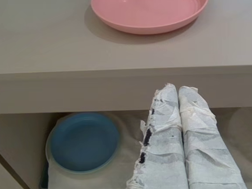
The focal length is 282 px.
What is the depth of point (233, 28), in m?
0.455
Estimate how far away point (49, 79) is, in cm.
41.6
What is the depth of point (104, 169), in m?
0.780
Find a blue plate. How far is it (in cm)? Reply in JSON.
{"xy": [84, 142], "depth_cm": 83.0}
